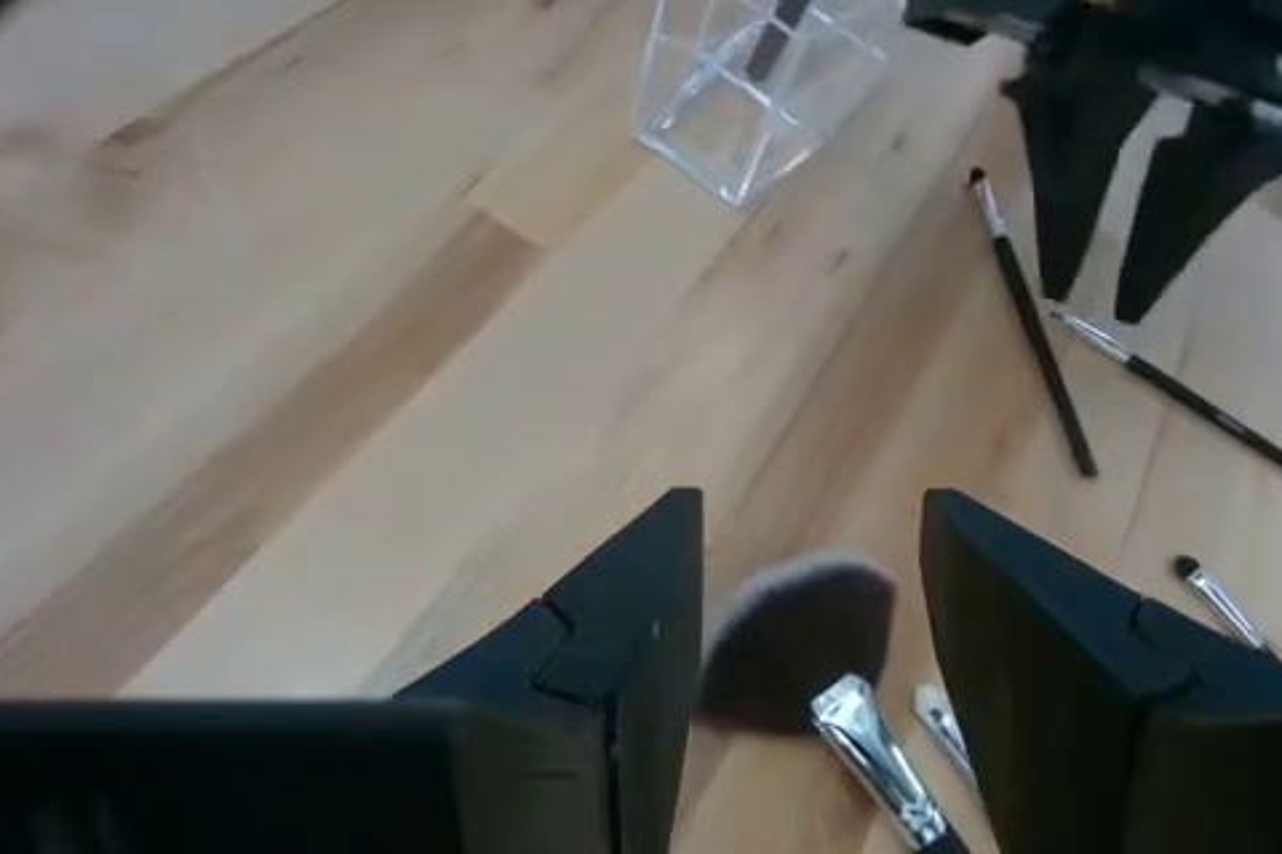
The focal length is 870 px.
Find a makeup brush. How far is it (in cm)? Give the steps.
Pixel: (802, 631)
Opposite edges: (783, 732), (810, 555)
Size in the image = √((810 − 783)² + (732 − 555)²) = 179 px
Physical size ≈ 5.2 cm
Depth = focal length × physical size ÷ size in the image = 870 × 5.2 ÷ 179 = 25.3 cm
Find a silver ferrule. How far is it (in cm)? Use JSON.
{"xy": [856, 732], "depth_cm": 23.8}
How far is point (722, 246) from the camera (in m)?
0.320
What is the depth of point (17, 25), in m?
0.283
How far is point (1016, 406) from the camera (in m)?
0.321
